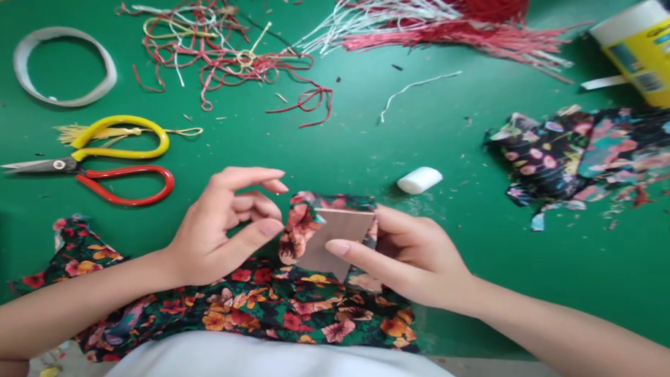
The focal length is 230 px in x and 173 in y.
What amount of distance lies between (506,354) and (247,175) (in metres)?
0.34

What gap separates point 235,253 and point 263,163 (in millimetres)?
109

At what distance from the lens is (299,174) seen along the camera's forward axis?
0.691 feet

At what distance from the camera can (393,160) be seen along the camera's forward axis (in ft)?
0.76

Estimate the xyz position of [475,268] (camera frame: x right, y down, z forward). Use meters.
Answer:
(0.115, 0.097, 0.259)

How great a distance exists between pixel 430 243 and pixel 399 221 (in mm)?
24

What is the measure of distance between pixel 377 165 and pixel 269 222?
125 millimetres

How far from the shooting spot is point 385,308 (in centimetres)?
23.7

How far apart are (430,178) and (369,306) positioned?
0.16m

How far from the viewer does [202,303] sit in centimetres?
18.4

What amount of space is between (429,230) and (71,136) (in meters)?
0.30

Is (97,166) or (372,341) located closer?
(97,166)

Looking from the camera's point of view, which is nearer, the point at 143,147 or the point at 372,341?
the point at 143,147

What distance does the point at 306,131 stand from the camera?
0.687 feet

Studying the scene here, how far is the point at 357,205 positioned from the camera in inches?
6.38

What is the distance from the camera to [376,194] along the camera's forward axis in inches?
9.03

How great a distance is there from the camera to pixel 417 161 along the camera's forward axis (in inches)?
9.35

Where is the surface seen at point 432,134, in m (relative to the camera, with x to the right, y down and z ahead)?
(0.070, -0.055, 0.239)

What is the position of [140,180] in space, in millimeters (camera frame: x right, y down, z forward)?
(-170, -13, 168)

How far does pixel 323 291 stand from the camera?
0.686 feet
